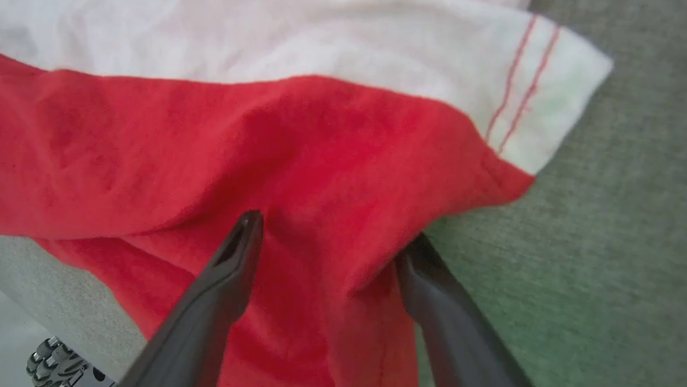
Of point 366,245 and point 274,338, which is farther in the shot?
point 274,338

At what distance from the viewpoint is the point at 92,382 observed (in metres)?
0.439

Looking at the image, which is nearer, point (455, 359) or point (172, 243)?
point (455, 359)

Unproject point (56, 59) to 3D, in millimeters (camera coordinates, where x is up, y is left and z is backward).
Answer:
(53, 115, -122)

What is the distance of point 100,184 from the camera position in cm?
11.6

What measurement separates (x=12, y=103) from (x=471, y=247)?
0.576 feet

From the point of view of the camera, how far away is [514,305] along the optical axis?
9.3 centimetres

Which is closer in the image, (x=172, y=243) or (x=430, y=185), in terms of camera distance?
(x=430, y=185)

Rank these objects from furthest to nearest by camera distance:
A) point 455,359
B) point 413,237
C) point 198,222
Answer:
point 198,222 → point 413,237 → point 455,359

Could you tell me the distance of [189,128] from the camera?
0.357 feet

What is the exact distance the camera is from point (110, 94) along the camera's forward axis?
11.8 centimetres

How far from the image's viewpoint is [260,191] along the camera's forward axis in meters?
0.107

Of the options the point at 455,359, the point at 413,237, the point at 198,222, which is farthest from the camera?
the point at 198,222

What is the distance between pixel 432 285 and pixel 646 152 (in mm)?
60

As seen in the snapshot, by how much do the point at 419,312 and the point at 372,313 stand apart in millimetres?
20

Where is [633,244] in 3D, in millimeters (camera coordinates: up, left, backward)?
(-12, -71, -83)

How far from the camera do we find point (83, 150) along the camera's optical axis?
0.117 meters

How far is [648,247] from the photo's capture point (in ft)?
0.270

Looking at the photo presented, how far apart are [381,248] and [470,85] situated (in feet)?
0.154

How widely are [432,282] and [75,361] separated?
1.859 ft

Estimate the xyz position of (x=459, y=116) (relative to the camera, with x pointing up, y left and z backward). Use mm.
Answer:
(19, -29, -83)

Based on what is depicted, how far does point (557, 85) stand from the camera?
7.8cm

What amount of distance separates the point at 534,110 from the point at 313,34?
6.1 centimetres
